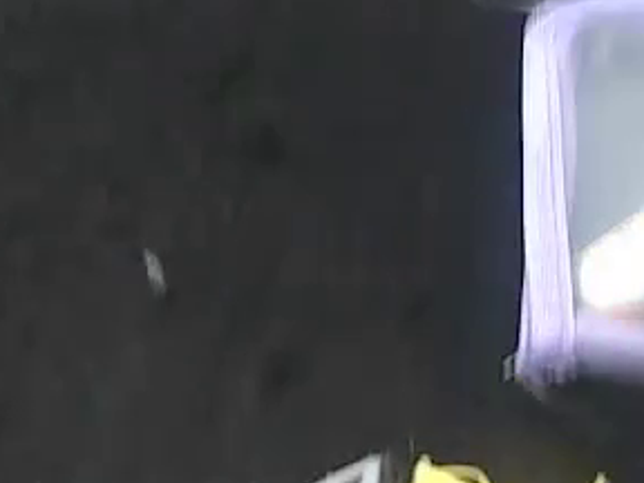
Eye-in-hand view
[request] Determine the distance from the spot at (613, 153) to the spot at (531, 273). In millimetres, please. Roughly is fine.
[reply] 50
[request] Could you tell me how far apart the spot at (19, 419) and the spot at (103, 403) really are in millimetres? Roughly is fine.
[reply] 19
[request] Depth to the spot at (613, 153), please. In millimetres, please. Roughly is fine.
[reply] 270
